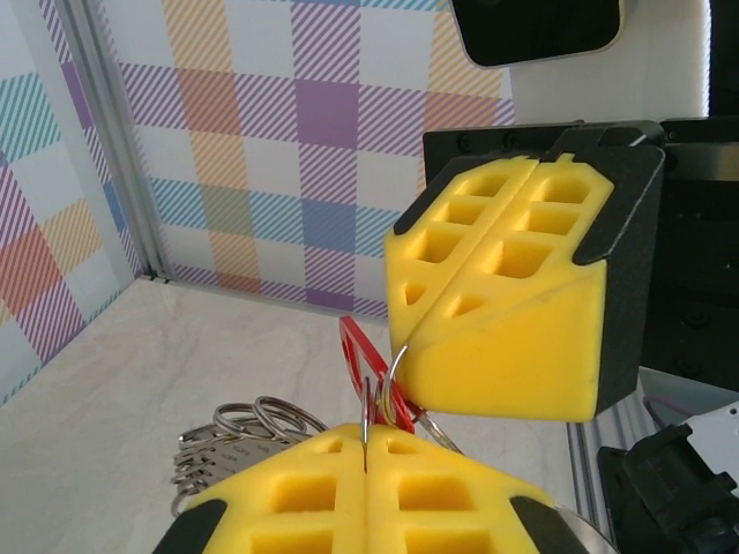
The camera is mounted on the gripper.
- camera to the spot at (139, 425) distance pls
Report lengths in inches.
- In this image, the depth of the spot at (139, 425) is roughly 21.9 in.
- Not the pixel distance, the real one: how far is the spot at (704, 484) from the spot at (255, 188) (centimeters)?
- The distance of the spot at (704, 484) from the spot at (255, 188) is about 64.5 cm.
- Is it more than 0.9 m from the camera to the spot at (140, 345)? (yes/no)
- No.
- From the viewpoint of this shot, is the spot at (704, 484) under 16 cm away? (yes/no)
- No.
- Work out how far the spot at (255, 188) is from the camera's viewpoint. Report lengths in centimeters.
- In camera coordinates, the spot at (255, 188) has a depth of 71.4 cm.
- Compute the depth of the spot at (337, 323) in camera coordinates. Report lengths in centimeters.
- From the lens, the spot at (337, 323) is about 71.2 cm away.
